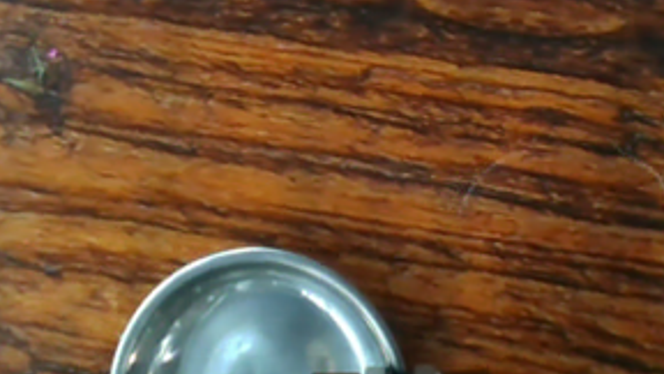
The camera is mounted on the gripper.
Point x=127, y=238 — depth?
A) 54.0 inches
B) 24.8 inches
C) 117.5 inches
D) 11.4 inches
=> D) 11.4 inches
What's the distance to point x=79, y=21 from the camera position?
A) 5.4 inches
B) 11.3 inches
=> B) 11.3 inches
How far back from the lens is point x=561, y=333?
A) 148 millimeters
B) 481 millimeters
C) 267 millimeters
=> C) 267 millimeters
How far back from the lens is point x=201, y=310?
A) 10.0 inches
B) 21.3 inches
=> A) 10.0 inches
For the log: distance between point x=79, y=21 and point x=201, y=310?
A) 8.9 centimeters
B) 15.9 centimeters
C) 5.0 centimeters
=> A) 8.9 centimeters
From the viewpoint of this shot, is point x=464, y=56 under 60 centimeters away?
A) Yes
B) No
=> A) Yes
